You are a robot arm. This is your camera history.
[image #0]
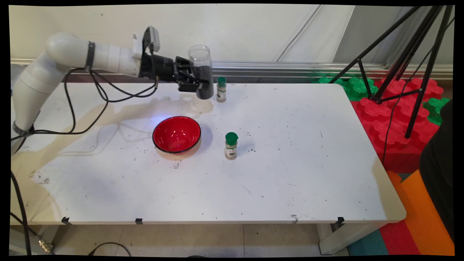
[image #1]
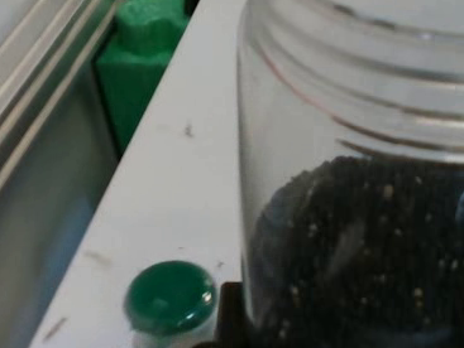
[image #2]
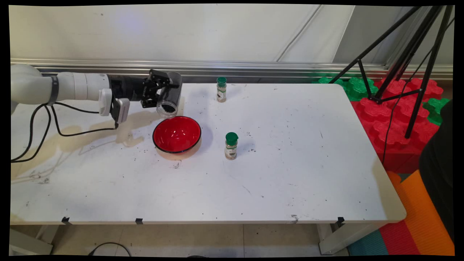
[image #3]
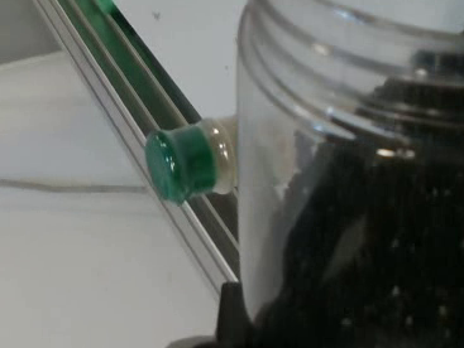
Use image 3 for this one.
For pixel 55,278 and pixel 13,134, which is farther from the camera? Pixel 13,134.
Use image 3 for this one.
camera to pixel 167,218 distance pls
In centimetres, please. 75.0 cm.
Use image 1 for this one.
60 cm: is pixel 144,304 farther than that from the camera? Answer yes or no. No.
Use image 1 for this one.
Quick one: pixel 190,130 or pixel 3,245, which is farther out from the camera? Pixel 3,245.
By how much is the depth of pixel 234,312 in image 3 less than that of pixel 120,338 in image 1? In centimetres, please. 24.8 cm.
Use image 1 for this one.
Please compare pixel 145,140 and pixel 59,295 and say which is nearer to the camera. Pixel 59,295.
